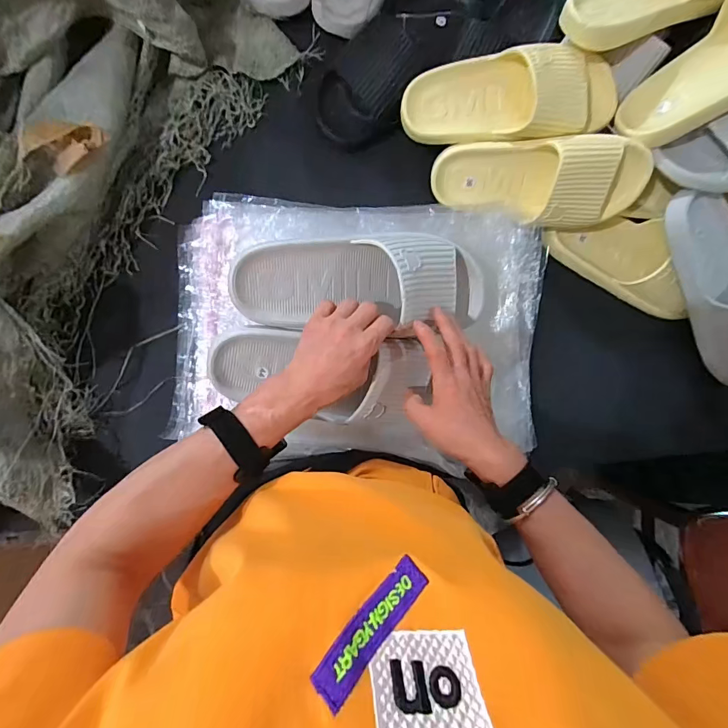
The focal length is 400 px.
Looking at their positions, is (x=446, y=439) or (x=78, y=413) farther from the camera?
(x=78, y=413)

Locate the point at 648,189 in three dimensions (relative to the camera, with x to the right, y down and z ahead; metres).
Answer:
(0.373, -0.228, 0.527)

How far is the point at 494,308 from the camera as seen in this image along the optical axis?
502 millimetres

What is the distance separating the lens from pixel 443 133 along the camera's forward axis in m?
0.493

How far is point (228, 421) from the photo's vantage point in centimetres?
33.4

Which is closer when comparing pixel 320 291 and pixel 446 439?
pixel 446 439

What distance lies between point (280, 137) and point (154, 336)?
0.995ft

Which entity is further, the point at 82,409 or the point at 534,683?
the point at 82,409

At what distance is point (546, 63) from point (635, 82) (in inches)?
4.97

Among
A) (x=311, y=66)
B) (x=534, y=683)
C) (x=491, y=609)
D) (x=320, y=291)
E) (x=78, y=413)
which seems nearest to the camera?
(x=534, y=683)

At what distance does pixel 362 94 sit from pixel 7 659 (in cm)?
61.0

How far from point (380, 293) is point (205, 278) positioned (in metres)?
0.214

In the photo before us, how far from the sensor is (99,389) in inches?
19.31

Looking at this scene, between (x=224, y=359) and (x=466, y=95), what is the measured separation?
0.420m

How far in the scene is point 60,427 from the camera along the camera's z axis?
0.453 meters

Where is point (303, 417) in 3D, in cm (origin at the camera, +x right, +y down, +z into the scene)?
(-5.3, 4.7, 35.5)

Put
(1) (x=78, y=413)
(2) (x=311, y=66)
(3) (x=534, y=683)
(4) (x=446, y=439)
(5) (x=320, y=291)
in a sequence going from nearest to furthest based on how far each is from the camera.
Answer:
(3) (x=534, y=683)
(4) (x=446, y=439)
(5) (x=320, y=291)
(1) (x=78, y=413)
(2) (x=311, y=66)

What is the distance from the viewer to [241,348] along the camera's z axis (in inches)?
16.59

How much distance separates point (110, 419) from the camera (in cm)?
48.8

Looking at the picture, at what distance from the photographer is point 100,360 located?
1.620ft

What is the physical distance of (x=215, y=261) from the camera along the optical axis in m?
0.485

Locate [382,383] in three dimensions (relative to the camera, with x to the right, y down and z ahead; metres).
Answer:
(0.018, 0.020, 0.407)

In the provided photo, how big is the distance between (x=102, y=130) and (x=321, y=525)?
476 millimetres
